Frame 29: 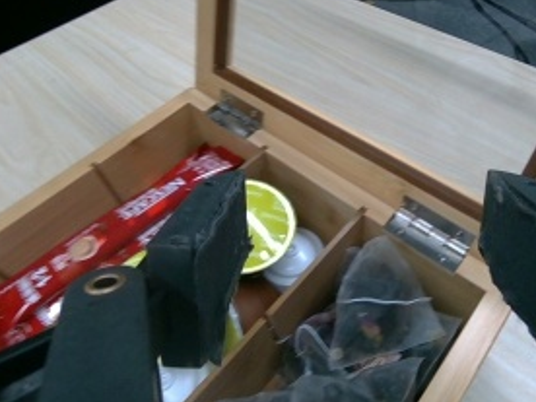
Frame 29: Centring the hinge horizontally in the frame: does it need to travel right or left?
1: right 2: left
2
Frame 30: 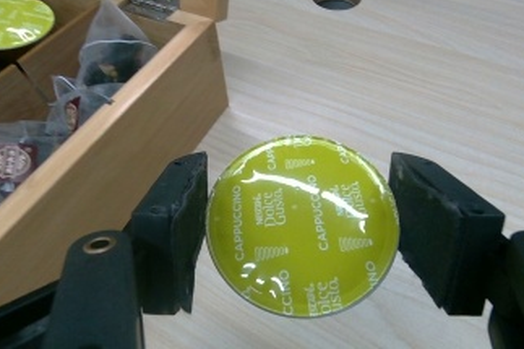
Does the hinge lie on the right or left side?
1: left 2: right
1
